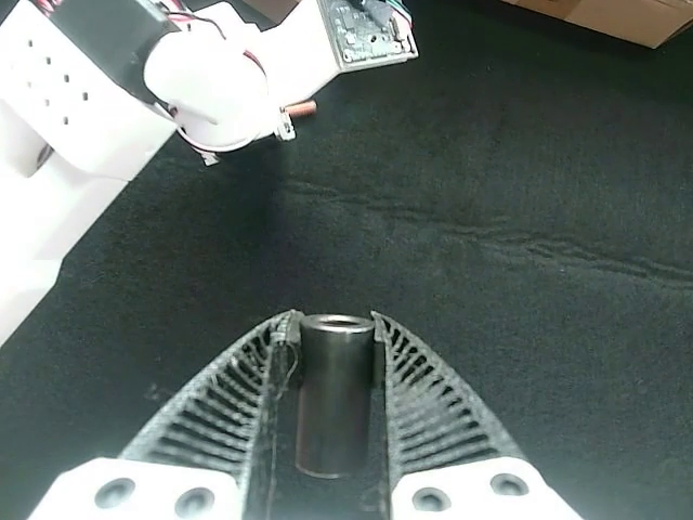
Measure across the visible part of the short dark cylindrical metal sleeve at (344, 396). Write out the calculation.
Actual size ≈ 1.9 cm
Endpoints: (299, 395), (370, 398)
Size in the image = √((370 − 299)² + (398 − 395)²) = 71 px
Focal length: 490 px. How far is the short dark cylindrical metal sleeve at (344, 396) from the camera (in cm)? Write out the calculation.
Depth = focal length × actual size ÷ size in the image = 490 × 1.9 ÷ 71 = 13.1 cm
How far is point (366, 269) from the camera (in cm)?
33.6
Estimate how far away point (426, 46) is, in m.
0.384
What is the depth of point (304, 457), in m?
0.128
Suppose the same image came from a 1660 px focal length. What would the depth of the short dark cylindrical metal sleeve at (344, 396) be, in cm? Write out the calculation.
Depth = focal length × actual size ÷ size in the image = 1660 × 1.9 ÷ 71 = 44.4 cm
